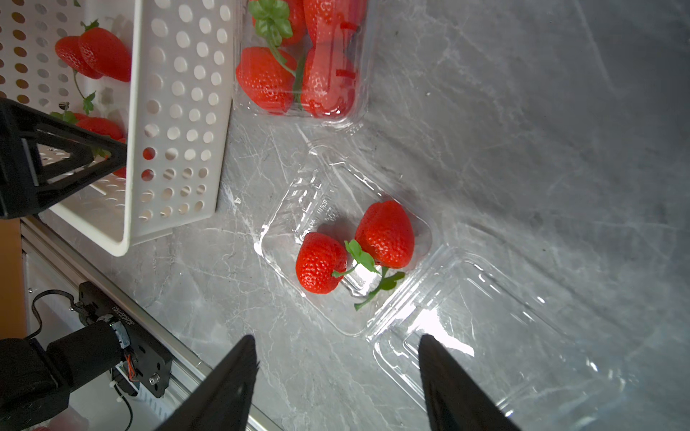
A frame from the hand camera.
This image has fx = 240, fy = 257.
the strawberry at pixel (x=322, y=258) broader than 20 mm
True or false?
True

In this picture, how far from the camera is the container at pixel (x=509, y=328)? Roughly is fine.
Around 158 mm

